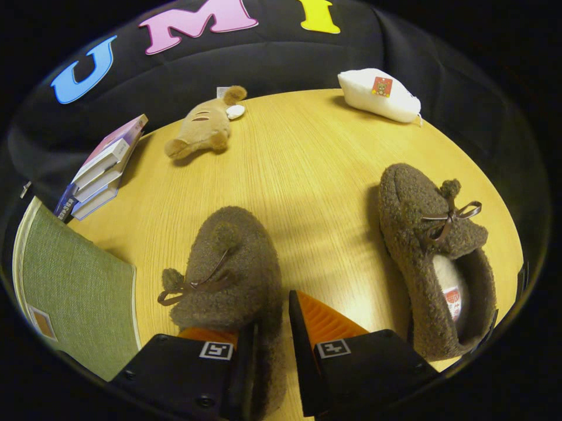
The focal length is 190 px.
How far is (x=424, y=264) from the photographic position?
105 millimetres

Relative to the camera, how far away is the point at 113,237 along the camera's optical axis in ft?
0.764

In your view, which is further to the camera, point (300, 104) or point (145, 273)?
point (300, 104)

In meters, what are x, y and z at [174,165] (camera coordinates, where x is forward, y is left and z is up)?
(0.323, 0.205, 0.102)

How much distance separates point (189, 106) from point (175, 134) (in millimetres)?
185

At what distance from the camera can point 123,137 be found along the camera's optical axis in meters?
0.270

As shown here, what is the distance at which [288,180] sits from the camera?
254mm

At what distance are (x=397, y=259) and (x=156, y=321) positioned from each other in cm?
26.4

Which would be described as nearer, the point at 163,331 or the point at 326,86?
the point at 163,331

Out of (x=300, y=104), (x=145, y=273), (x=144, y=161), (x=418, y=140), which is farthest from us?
(x=300, y=104)

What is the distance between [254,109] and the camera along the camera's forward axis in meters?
0.441

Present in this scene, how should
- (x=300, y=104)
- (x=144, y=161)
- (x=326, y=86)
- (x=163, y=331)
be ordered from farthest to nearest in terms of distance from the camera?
(x=326, y=86) > (x=300, y=104) > (x=144, y=161) > (x=163, y=331)

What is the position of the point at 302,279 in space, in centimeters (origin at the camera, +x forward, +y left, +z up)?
(17.0, -2.1, -7.4)

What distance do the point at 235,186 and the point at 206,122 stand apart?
164mm

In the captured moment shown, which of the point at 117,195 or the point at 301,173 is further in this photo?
the point at 117,195

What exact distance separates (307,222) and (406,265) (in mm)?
117

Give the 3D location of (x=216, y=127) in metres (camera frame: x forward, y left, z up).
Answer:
(0.299, 0.112, 0.172)

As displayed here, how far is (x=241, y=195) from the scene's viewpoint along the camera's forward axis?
0.249 m

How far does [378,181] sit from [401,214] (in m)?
0.109

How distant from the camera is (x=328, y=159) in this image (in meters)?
0.271

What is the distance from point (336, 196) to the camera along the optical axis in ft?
0.743

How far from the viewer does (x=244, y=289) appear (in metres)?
0.107

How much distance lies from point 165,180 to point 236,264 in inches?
10.79
